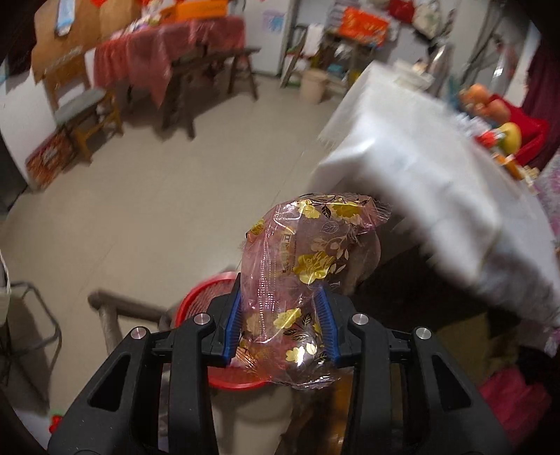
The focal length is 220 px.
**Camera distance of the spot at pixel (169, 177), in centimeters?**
About 103 cm

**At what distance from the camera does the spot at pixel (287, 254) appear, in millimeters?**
About 100 mm

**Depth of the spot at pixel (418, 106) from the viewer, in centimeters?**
About 32 cm

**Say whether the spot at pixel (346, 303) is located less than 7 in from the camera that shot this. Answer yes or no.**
Yes

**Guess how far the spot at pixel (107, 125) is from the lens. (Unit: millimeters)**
About 1260 mm

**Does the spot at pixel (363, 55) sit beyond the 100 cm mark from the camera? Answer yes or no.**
Yes

